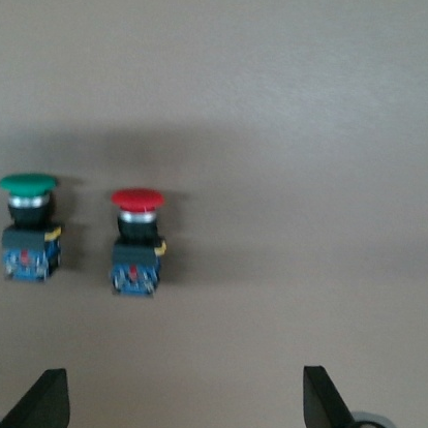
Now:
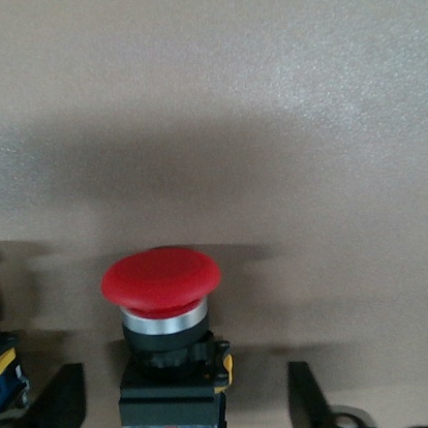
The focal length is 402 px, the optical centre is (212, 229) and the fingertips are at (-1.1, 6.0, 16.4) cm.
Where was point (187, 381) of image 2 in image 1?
[143, 245]
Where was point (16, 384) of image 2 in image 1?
[57, 248]
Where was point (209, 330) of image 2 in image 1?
[156, 228]
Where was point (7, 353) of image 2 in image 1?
[58, 228]
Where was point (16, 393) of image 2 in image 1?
[56, 253]
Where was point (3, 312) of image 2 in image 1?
[55, 213]
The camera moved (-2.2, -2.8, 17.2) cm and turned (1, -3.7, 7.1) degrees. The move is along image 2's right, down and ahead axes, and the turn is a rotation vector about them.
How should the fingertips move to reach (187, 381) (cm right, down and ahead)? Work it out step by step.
In image 1: (143, 245)
Lens distortion: small
Without the rotation = (143, 245) rotated by (-1, 3.7, -7.1) degrees = (172, 259)
Shift in y = 259 - 381 = -122 px
Pixels from centre = 259 - 229 = 30 px
Depth = (focal length * move down - pixels from centre * move ahead) / shift = (402 * (-2.8) - 30 * 17.2) / (-122) = (-1125.6 - 516) / (-122) = -1641.6 / (-122) = 13.5 cm
Right of the camera = (x - centre x) * depth / focal length = (187 - 212) * 13.5 / 402 = -0.8 cm
Down from the camera = (y - centre y) * depth / focal length = (381 - 229) * 13.5 / 402 = 5.1 cm
Offset = (right, down, depth) - fingertips = (-0.8, 5.1, 13.5) - (-1.1, 6.0, 16.4) = (0.3, -0.9, -2.9) cm
Between the fingers? maybe
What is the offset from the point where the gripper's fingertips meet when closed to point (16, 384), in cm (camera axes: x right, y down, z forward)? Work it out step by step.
In image 1: (57, 248)
Lens distortion: small
Without the rotation = (57, 248) rotated by (-1, 3.7, -7.1) degrees = (90, 272)
Shift in y = 272 - 384 = -112 px
Pixels from centre = 272 - 229 = 43 px
Depth = (focal length * move down - pixels from centre * move ahead) / shift = (402 * (-2.8) - 43 * 17.2) / (-112) = (-1125.6 - 739.6) / (-112) = -1865.2 / (-112) = 16.7 cm
Right of the camera: about -8.3 cm
Down from the camera: about 6.5 cm
Offset = (right, down, depth) - fingertips = (-8.3, 6.5, 16.7) - (-1.1, 6.0, 16.4) = (-7.2, 0.5, 0.3) cm
Between the fingers? no
